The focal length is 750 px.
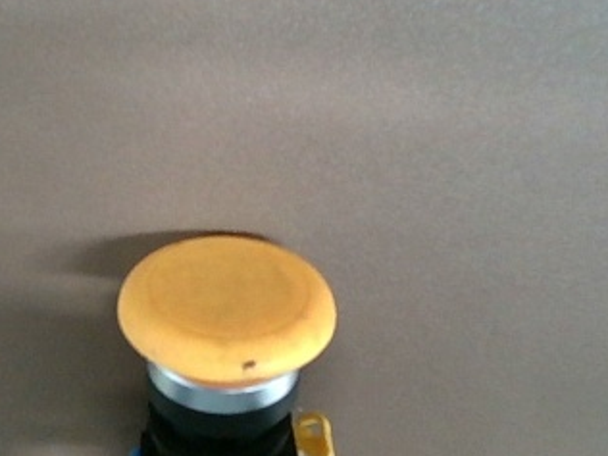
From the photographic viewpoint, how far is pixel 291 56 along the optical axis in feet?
0.433

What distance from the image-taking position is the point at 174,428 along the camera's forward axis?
0.130 metres

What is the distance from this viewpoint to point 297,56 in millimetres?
132

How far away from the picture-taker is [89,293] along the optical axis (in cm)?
14.7

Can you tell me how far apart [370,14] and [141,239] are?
59 mm

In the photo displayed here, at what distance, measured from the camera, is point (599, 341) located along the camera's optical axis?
17.4 cm

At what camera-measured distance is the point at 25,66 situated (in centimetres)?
12.5

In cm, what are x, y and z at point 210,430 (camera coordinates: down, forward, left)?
(3.5, 12.7, 1.6)

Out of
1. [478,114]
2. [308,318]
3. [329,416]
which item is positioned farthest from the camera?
[329,416]

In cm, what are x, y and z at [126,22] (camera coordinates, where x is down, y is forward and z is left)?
(-3.4, 12.4, 3.0)

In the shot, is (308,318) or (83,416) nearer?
(308,318)

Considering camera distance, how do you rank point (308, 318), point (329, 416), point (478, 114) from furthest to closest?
point (329, 416) > point (478, 114) > point (308, 318)

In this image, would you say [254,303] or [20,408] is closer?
[254,303]

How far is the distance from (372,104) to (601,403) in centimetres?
9.9

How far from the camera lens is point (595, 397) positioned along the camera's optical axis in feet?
0.598

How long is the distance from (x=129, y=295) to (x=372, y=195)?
0.052 m

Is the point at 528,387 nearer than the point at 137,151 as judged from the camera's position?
No

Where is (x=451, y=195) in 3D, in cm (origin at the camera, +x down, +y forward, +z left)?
(-0.6, 15.0, -2.9)

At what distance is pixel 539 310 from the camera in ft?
0.548

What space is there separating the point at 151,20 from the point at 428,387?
0.333 ft

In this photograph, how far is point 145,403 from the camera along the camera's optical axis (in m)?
0.162

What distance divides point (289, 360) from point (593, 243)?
3.06 inches
